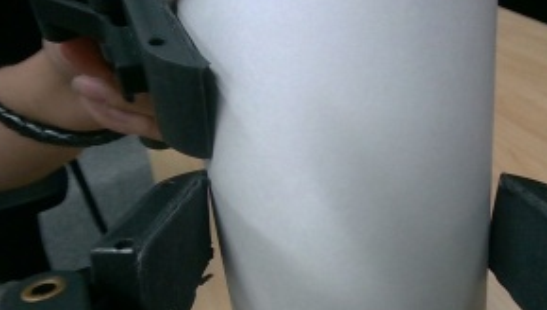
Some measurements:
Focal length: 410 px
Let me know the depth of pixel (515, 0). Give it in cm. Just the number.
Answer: 145.4
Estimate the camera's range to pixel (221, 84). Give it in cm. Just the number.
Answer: 8.3
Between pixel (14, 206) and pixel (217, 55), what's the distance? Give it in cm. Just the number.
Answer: 50.7
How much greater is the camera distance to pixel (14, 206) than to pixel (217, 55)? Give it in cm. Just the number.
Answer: 41.1
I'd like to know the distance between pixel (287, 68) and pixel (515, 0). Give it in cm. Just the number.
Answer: 172.7
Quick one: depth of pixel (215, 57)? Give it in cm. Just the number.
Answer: 8.3
